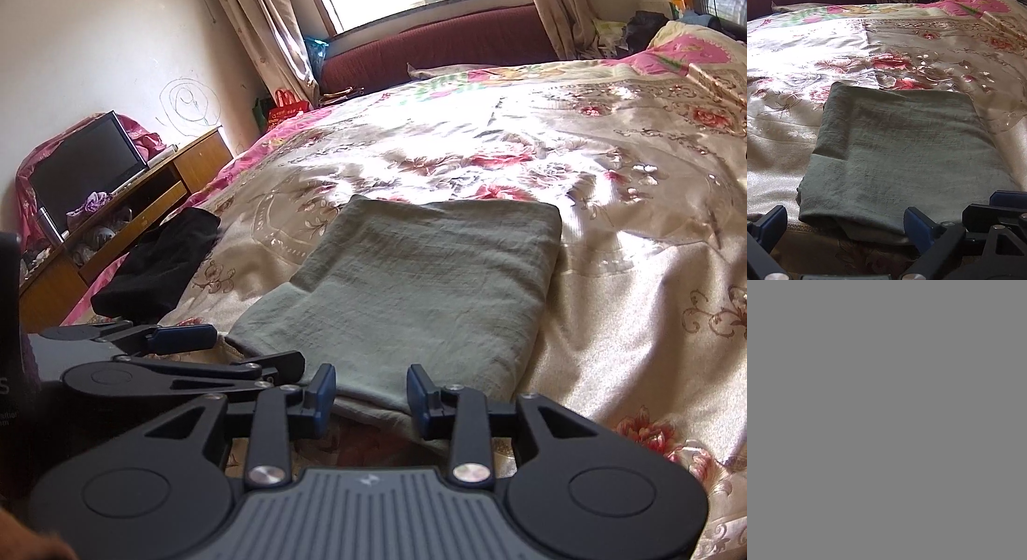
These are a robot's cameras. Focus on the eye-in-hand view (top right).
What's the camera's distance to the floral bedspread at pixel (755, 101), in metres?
0.340 metres.
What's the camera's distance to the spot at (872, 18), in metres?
0.848 metres.
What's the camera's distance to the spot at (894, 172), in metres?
0.207 metres.
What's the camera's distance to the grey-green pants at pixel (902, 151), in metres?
0.237 metres.
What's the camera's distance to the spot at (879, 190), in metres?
0.182 metres.
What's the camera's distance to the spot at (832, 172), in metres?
0.186 metres.
